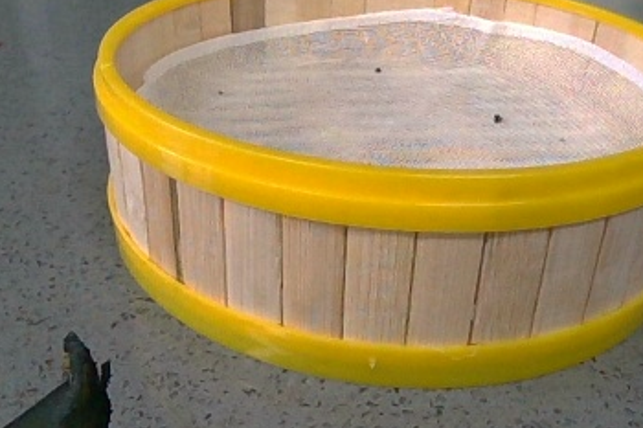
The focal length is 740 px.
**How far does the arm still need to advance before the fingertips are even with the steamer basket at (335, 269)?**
8.7 cm

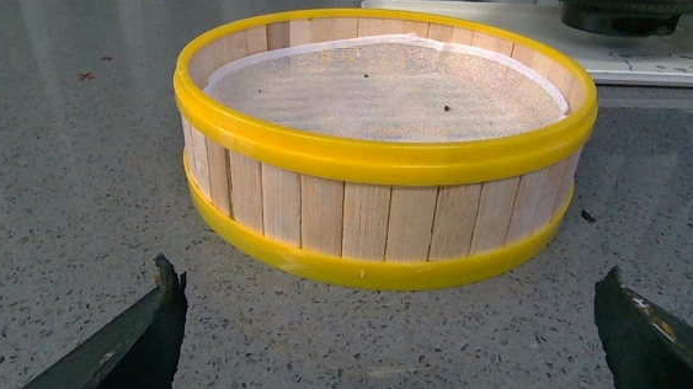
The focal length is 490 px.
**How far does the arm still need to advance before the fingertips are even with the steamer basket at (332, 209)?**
8.5 cm

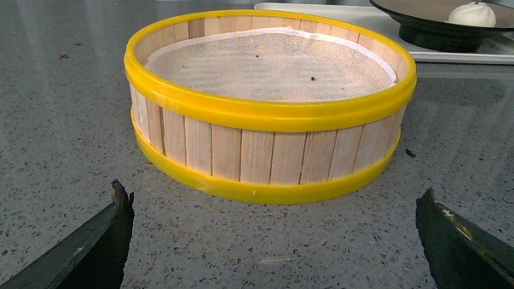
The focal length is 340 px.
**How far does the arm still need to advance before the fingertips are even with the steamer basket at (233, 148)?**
8.6 cm

